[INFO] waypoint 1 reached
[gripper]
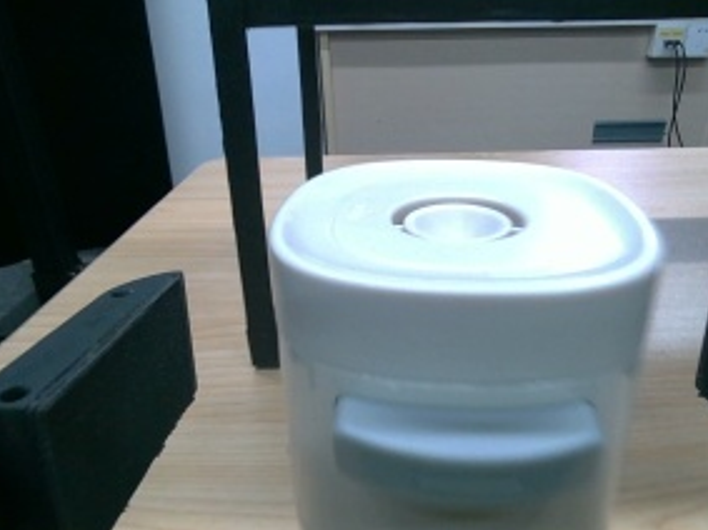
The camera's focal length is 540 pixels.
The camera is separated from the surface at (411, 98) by 159.5 centimeters.
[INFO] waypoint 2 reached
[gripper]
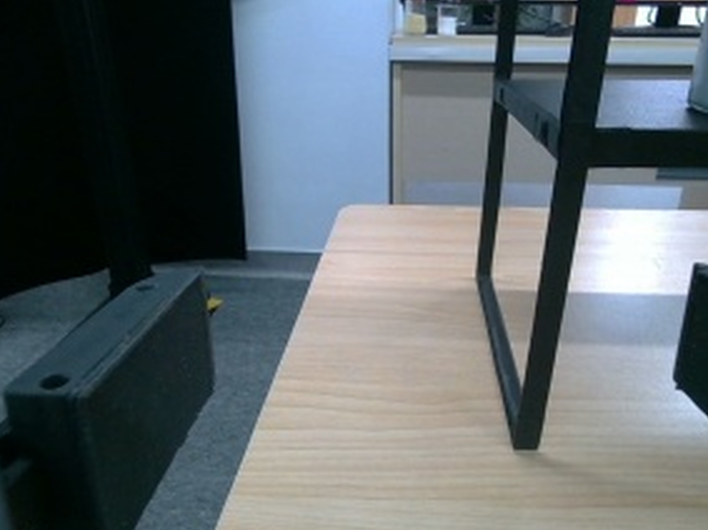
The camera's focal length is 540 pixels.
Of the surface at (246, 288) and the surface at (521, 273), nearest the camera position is the surface at (521, 273).
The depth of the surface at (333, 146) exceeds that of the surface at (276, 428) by 133.6 centimeters.
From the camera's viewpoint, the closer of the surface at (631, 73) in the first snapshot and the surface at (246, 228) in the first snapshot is the surface at (246, 228) in the first snapshot.
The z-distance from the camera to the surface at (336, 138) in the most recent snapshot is 161.2 centimeters.
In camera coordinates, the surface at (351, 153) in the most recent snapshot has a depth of 162.7 centimeters.
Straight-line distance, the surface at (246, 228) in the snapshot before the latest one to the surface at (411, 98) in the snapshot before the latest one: 147.6 centimeters.
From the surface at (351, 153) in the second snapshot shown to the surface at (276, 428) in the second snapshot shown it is 140.6 centimeters.
